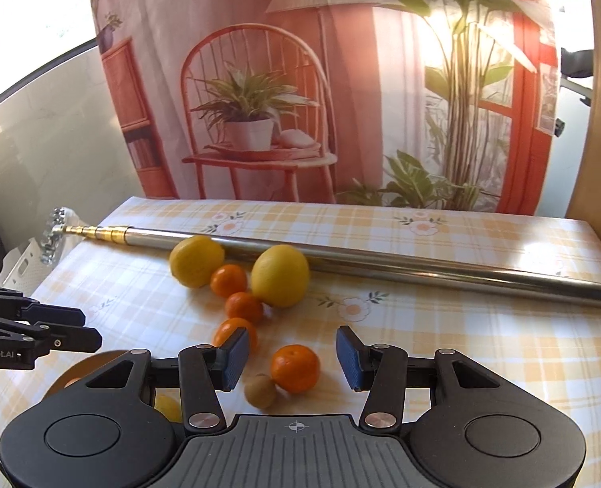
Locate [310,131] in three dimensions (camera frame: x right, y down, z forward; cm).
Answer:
(2.3, -26.4, 66.5)

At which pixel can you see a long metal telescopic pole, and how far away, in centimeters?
[387,262], 28.4 centimeters

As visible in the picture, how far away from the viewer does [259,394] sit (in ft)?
0.644

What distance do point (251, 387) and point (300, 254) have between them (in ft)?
0.423

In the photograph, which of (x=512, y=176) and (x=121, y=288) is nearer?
(x=121, y=288)

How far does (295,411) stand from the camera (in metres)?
0.202

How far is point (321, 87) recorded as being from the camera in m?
0.586

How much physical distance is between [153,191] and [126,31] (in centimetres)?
57.7

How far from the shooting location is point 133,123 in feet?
2.656

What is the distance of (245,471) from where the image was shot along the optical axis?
4.1 centimetres

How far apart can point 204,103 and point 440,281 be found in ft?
2.330

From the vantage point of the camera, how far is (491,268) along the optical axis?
9.94 inches

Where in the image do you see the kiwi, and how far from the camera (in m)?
(259, 391), 0.197 m

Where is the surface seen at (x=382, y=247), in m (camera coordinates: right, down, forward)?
(0.096, 0.004, 0.345)

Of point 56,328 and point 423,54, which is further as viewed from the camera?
point 423,54

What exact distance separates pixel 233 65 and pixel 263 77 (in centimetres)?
8.5

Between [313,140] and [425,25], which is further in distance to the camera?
[313,140]

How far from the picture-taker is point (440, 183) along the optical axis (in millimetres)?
609

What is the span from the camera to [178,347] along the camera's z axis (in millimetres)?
261
